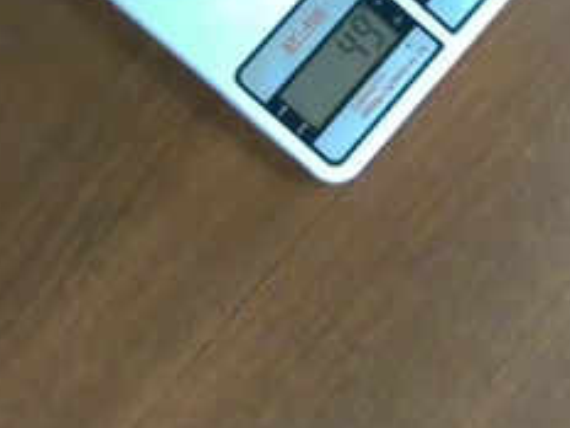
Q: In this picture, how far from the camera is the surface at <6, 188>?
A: 13.3 in
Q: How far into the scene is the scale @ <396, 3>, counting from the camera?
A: 12.6 in
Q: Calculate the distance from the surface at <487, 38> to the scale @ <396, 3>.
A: 1.8 in
